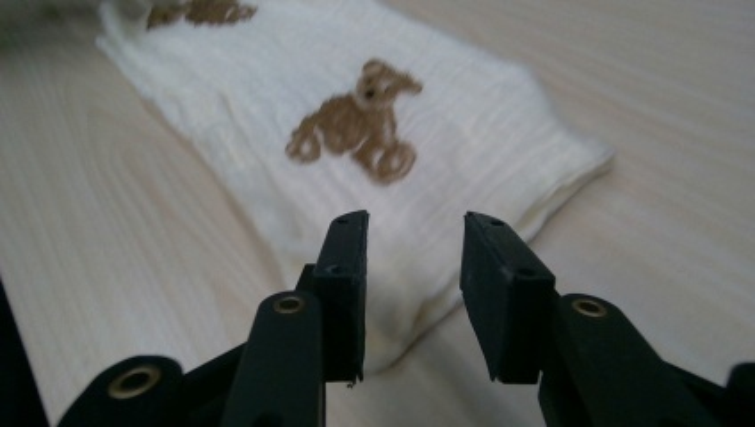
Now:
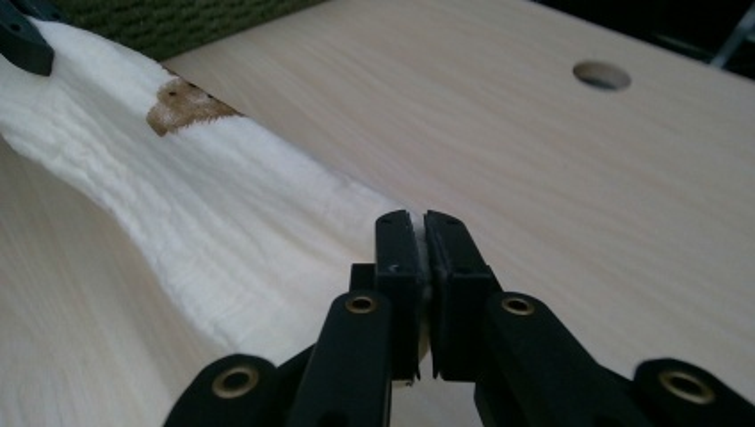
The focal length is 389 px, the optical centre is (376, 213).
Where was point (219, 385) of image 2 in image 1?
on the gripper
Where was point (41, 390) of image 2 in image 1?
[141, 157]
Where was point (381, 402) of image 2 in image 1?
on the gripper
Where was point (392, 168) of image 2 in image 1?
out of view
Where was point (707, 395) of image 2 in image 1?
on the gripper
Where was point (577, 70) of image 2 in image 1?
out of view
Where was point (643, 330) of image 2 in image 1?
[724, 63]
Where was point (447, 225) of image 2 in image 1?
on the gripper
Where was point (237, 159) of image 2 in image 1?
out of view
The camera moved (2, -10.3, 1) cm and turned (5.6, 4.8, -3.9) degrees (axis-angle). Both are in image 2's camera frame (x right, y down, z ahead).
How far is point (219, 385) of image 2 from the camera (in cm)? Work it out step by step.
In image 1: it moves with the camera, so can't triangulate
Estimated depth ≈ 5.5 cm
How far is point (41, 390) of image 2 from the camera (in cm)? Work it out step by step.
In image 1: (141, 157)
Lens distortion: small
Without the rotation = (141, 157) rotated by (-5.6, -4.8, 3.9) degrees = (101, 176)
Shift in y = 176 - 390 = -214 px
Pixels from centre = 176 - 213 = -37 px
Depth = (focal length × move down - pixels from centre × move ahead) / shift = (389 × (-10.3) - (-37) × 1) / (-214) = (-4006.7 - (-37)) / (-214) = -3969.7 / (-214) = 18.6 cm
